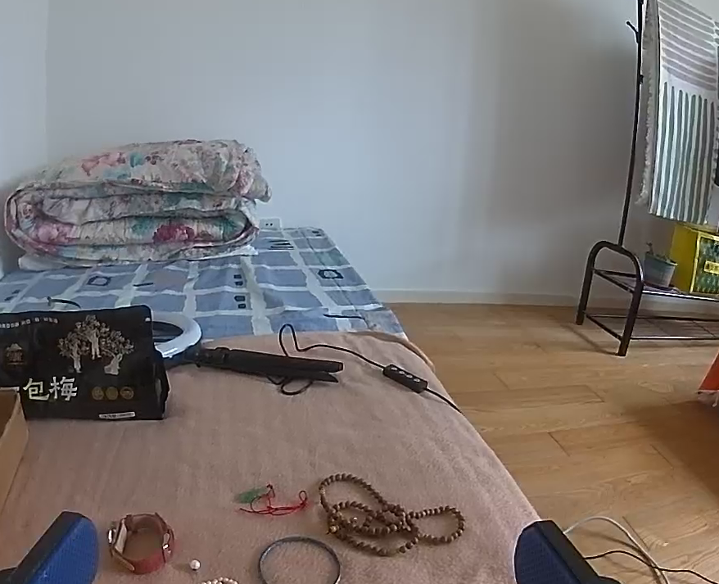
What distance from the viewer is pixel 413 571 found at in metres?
0.385

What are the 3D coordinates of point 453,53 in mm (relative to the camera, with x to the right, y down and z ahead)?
(383, -942, 1808)

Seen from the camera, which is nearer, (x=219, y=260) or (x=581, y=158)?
(x=219, y=260)

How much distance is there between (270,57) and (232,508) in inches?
64.40

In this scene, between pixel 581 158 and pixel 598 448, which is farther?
pixel 581 158

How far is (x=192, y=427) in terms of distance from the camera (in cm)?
56.3

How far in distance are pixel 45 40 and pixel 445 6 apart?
1.482 meters

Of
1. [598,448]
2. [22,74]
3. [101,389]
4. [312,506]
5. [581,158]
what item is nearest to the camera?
[312,506]

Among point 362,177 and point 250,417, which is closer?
point 250,417

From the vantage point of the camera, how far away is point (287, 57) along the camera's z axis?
5.522ft

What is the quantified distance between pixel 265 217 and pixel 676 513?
162.2cm

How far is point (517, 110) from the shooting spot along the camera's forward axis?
193.5cm

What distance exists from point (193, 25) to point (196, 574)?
1761 millimetres

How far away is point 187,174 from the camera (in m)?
1.255

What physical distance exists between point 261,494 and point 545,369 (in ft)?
4.389

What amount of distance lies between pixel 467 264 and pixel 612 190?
82.4 centimetres

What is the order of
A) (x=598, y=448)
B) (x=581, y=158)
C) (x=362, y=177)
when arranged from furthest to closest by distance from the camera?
(x=581, y=158) → (x=362, y=177) → (x=598, y=448)

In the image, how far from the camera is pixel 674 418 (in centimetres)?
131.8

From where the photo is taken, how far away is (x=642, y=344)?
74.61 inches

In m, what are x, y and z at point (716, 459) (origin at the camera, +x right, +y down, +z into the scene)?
(1.029, 0.415, 1.109)

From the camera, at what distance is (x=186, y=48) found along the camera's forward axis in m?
1.585

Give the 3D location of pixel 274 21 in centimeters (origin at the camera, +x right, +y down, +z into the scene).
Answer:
(-27.3, -99.3, 163.1)

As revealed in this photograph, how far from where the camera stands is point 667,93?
1.603 metres
